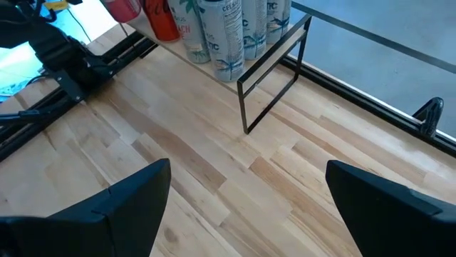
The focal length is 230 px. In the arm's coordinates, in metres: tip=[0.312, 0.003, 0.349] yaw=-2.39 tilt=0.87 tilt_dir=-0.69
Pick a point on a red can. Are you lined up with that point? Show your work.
Red can: pixel (159, 13)
Where the gripper would land, going straight down: (268, 233)
Error right in the image ≈ -0.168 m
Error up in the image ≈ 0.347 m
Image right, in the arm's axes = (cos(yaw), sin(yaw)) = (cos(-2.39), sin(-2.39)) = (-0.731, -0.683)
Image up, in the arm's axes = (-sin(yaw), cos(yaw)) = (0.683, -0.731)
Move = error right · image right + error up · image up = -0.168 · (-0.731, -0.683) + 0.347 · (0.683, -0.731) = (0.360, -0.139) m
Target = tip + move = (0.312, 0.003) + (0.360, -0.139) = (0.672, -0.136) m
Length of the move = √(0.360² + (-0.139)²) = 0.386 m
Lined up (within 0.02 m)? 0.386 ≥ 0.02, so no
